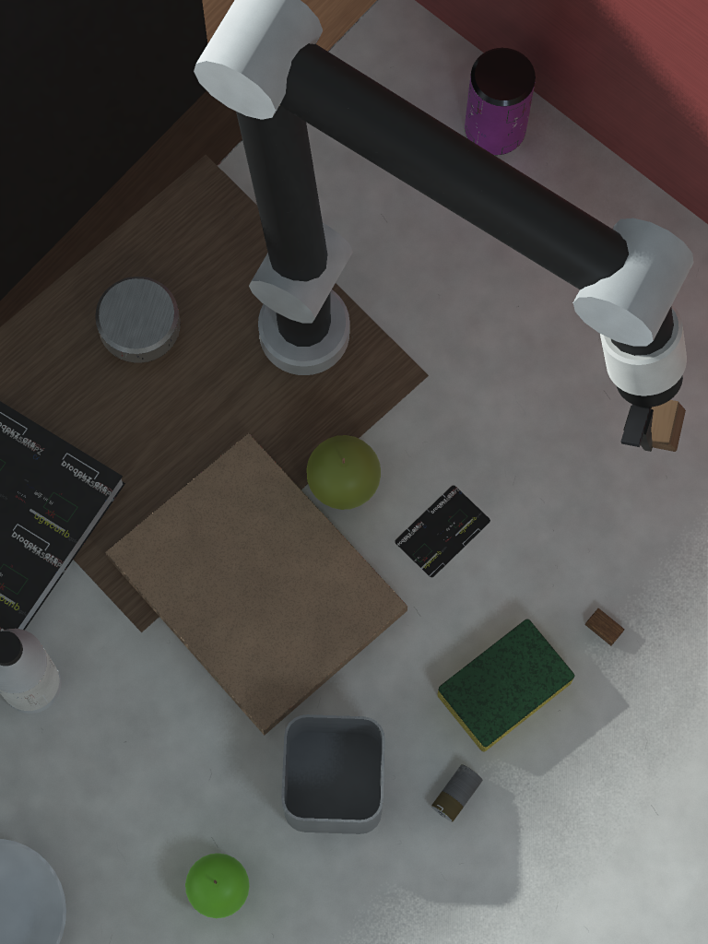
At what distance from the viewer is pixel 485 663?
2.044m

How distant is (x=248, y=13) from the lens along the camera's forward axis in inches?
62.88

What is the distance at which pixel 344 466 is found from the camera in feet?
6.772

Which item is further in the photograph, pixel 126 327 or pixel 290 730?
pixel 126 327

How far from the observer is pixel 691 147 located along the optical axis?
2111 mm

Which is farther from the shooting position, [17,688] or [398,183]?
[398,183]

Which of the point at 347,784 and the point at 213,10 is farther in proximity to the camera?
the point at 213,10

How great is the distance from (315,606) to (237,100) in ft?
2.008

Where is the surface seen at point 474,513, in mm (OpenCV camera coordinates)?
(122, 41, 2124)

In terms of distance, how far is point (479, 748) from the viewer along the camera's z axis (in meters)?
2.048

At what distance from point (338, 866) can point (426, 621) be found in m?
0.256

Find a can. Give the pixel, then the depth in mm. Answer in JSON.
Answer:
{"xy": [500, 100], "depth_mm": 2125}

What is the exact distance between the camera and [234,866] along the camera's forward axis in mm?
1974

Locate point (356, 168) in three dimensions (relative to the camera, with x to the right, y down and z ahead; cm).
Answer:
(0.2, -32.3, 223.6)

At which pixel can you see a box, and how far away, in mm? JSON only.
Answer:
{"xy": [256, 583], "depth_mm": 2076}

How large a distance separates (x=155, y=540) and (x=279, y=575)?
0.129m

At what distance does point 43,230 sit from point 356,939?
125.6 centimetres

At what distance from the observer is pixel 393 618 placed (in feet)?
6.780

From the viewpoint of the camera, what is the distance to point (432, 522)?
212.1cm
